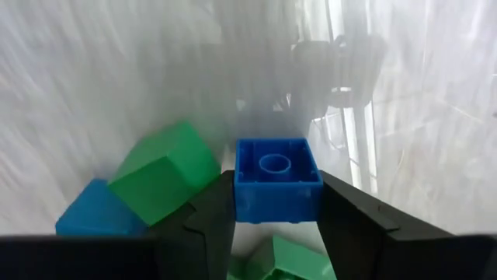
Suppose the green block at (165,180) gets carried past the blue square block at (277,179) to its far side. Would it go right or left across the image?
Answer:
Right.
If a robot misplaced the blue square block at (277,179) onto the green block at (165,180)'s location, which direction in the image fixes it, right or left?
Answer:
Right.
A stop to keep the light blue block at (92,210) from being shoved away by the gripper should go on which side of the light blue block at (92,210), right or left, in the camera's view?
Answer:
Left.
